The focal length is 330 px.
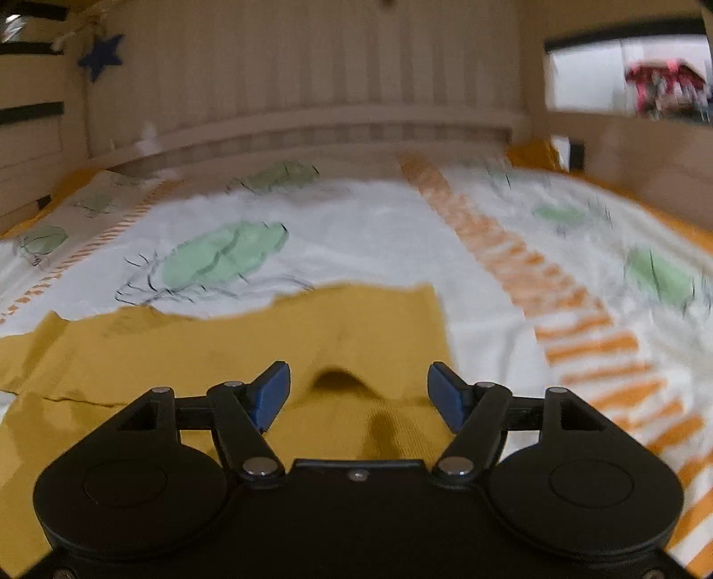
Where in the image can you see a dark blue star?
[101,56]

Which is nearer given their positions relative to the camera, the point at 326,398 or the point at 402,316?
the point at 326,398

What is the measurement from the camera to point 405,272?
1.171 ft

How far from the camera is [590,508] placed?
0.04 m

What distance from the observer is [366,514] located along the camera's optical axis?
46 mm

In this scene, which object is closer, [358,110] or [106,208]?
[106,208]

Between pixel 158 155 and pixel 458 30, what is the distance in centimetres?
124.1

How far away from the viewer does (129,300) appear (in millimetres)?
366

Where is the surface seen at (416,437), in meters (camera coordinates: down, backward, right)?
(0.078, -0.165, 0.030)

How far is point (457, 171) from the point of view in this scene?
2.643 feet

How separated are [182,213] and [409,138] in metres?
0.81

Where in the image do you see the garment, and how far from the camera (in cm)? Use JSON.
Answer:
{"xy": [223, 343], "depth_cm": 25.5}

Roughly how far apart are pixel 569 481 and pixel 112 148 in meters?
1.59

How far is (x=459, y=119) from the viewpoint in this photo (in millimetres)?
1046

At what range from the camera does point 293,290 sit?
336 millimetres

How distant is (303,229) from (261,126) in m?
0.76

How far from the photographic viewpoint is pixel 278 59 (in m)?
0.95

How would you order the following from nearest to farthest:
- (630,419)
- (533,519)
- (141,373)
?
(533,519)
(630,419)
(141,373)

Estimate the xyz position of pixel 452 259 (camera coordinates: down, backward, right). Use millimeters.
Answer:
(-38, -380, 108)
